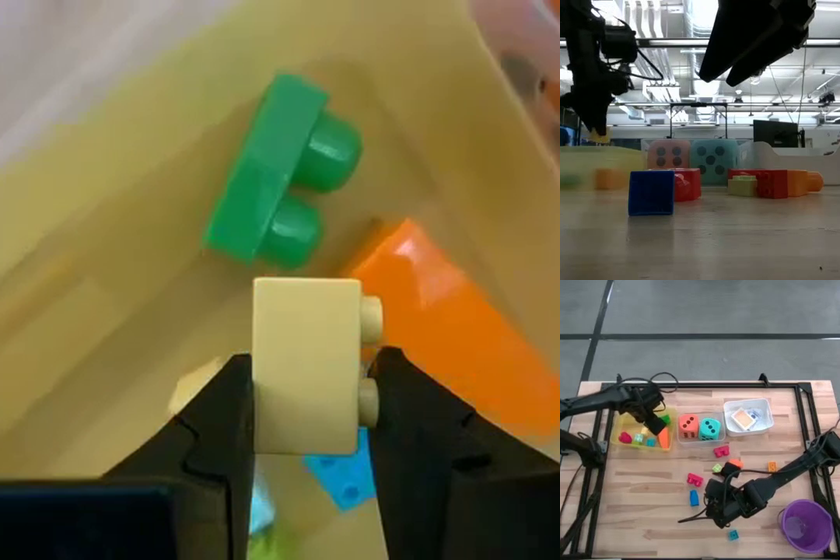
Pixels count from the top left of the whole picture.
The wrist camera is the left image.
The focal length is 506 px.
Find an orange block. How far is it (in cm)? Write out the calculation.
Pixel: (462, 319)
Edge pixels: (366, 247), (552, 436)
Size in the image = √((552 − 366)² + (436 − 247)²) = 265 px
Physical size ≈ 9.8 cm
Distance from the camera = focal length × physical size ÷ size in the image = 506 × 9.8 ÷ 265 = 18.7 cm
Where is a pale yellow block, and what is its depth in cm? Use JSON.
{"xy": [307, 366], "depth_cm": 8.9}
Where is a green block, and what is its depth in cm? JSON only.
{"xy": [284, 168], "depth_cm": 16.7}
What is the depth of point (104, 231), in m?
0.20
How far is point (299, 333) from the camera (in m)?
0.09
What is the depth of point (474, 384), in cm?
17.7
